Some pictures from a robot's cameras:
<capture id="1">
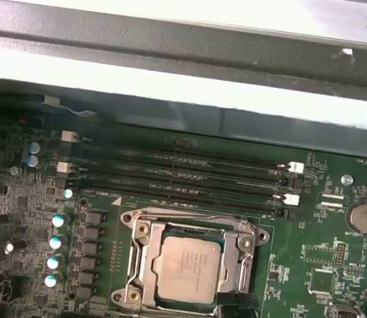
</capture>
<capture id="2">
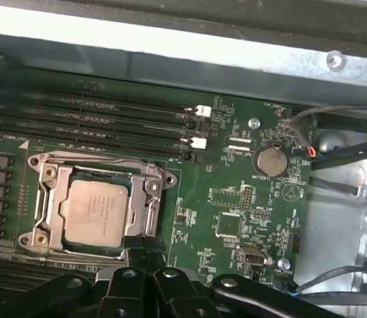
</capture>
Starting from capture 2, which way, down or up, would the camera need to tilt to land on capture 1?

up

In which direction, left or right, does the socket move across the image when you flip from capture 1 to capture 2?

left

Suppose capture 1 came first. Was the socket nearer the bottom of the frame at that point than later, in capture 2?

yes

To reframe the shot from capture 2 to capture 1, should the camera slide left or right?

left

